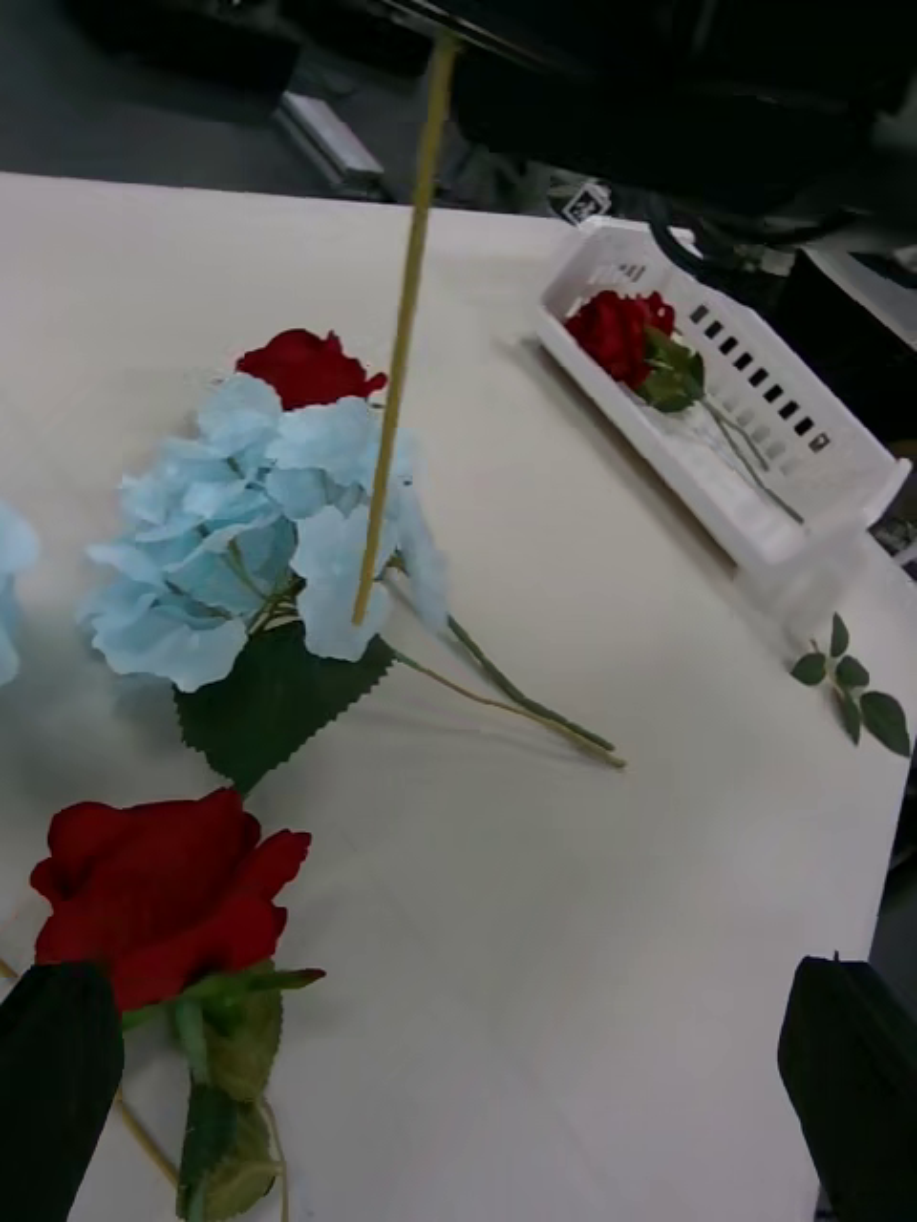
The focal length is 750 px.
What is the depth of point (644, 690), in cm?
51.5
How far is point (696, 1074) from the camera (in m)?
0.362
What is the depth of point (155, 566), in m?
0.286
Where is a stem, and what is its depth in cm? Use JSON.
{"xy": [583, 739], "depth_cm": 45.2}
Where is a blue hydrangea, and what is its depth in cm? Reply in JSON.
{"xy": [258, 510], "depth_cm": 29.8}
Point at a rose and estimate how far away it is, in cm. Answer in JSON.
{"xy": [157, 902], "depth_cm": 22.2}
